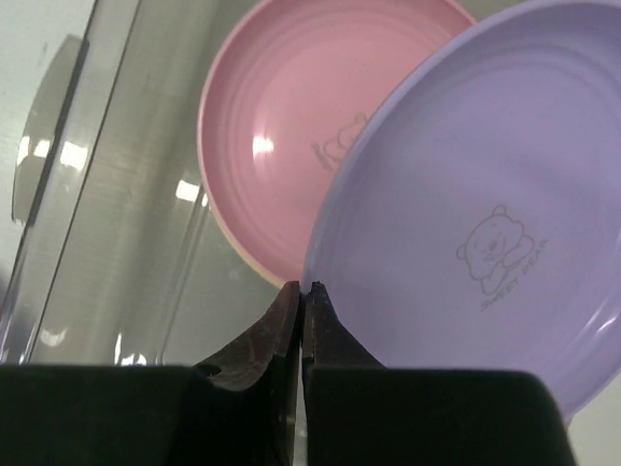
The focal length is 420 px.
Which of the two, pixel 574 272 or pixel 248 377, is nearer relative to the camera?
pixel 248 377

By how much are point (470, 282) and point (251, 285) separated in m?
0.170

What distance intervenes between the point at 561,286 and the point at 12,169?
326mm

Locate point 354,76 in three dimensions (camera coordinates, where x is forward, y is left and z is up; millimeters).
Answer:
(256, -27, 95)

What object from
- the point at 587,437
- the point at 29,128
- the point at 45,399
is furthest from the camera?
the point at 587,437

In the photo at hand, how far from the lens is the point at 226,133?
0.801ft

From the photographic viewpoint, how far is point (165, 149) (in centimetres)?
28.8

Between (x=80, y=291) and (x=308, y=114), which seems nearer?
(x=308, y=114)

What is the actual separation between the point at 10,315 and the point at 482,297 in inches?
11.57

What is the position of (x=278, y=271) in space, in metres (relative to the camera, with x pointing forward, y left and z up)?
(0.259, 0.020, -0.024)

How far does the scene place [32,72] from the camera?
0.902 ft

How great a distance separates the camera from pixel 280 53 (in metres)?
0.243

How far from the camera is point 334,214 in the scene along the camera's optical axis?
0.461ft

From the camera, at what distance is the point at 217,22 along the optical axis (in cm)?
28.6

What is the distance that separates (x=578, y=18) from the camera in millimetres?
129

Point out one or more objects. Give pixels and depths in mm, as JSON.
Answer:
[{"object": "pink plate", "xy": [292, 123], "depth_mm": 253}]

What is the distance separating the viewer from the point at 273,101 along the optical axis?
9.77 inches

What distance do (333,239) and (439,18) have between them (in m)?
0.181
